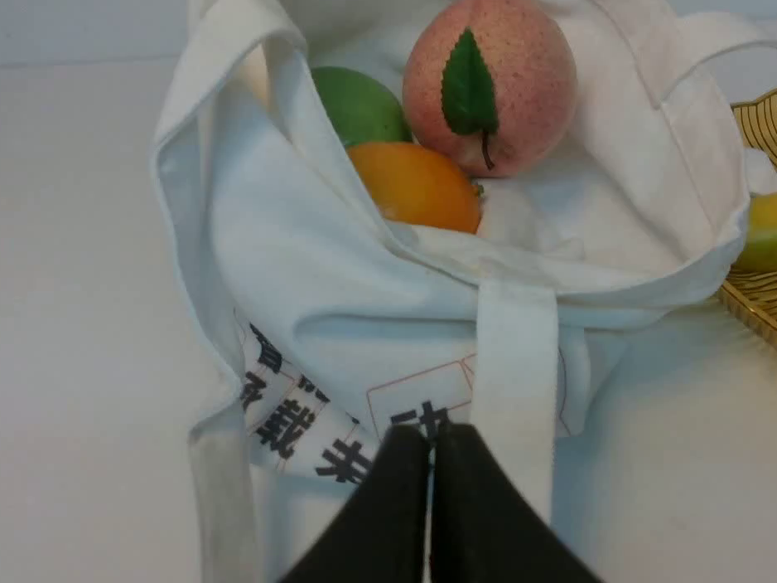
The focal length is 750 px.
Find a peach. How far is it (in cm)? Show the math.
Pixel: (520, 38)
Opposite edges: (430, 147), (554, 22)
Apparent size = √((554 - 430)² + (147 - 22)²) = 176 px
Actual size ≈ 5.9 cm
Depth = focal length × actual size / apparent size = 750 × 5.9 / 176 = 25.1 cm
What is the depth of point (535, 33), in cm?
24.9
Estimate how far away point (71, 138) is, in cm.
46.4
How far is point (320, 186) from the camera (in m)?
0.213
